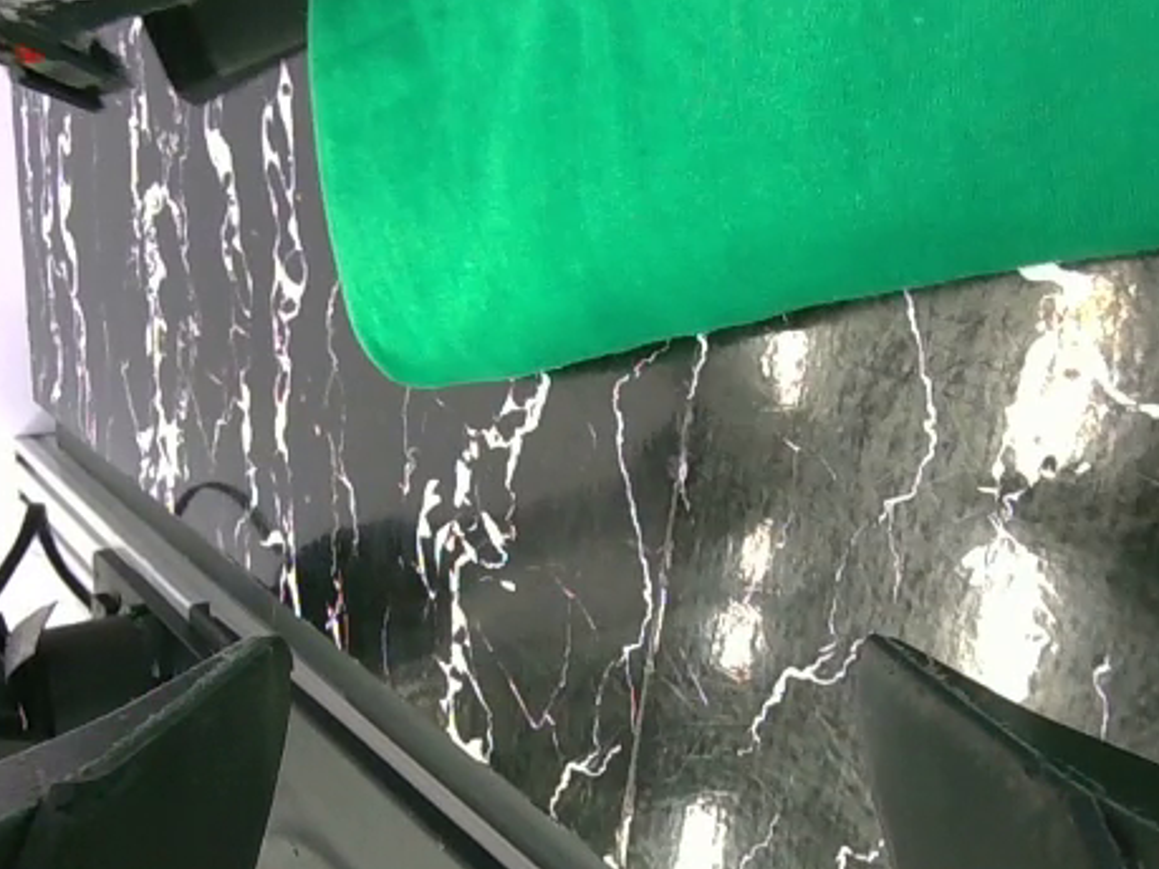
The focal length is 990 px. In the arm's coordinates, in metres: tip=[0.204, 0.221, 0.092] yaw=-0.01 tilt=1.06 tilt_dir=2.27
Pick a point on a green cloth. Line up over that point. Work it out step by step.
Green cloth: pixel (612, 132)
Spot straight below the gripper: (871, 590)
Gap right in the image ~ -0.032 m
Gap up in the image ~ 0.089 m
Image right, in the arm's axes = (cos(yaw), sin(yaw)) = (cos(-0.01), sin(-0.01)) = (1.000, -0.010)
Image up, in the arm's axes = (-sin(yaw), cos(yaw)) = (0.010, 1.000)
Move = gap right * image right + gap up * image up = -0.032 * (1.000, -0.010) + 0.089 * (0.010, 1.000) = (-0.031, 0.089) m
Target = tip + move = (0.204, 0.221) + (-0.031, 0.089) = (0.173, 0.310) m
Length of the move = sqrt((-0.031)**2 + 0.089**2) = 0.094 m
Lined up already (within 0.02 m)? 0.094 >= 0.02, so no
